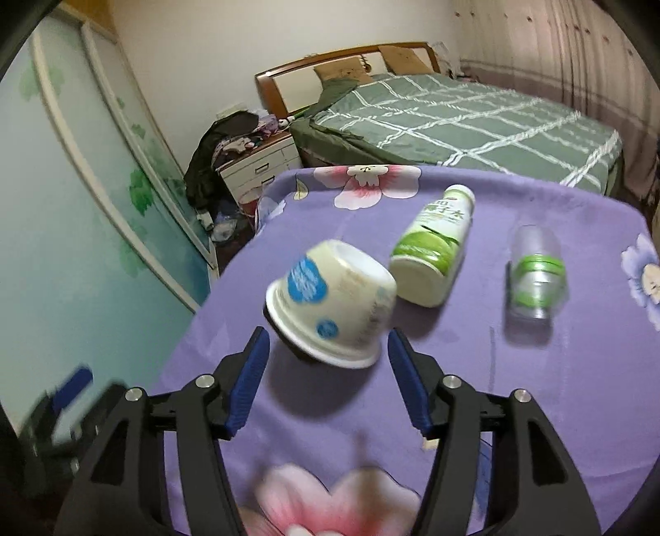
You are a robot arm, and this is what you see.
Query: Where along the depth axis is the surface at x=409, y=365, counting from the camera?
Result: 8.6 cm
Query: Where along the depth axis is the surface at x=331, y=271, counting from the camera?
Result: 14.8 cm
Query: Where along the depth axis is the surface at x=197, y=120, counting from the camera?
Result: 156.8 cm
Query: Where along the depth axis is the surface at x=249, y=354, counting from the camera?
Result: 9.2 cm
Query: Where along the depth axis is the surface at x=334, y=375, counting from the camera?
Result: 18.9 cm
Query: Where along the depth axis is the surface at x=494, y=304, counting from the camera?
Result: 18.5 cm
